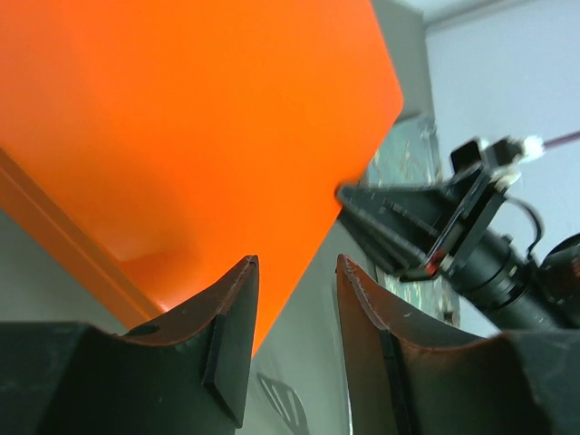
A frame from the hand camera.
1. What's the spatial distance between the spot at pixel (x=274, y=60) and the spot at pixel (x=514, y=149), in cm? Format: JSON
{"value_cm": 22.5}
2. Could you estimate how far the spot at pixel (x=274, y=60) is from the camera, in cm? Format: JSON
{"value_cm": 21.4}
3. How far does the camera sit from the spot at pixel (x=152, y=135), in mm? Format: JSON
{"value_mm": 153}
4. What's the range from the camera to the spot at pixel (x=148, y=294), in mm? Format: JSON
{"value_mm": 149}
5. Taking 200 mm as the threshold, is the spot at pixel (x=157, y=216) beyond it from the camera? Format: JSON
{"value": false}
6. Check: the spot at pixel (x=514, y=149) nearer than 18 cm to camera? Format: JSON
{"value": false}
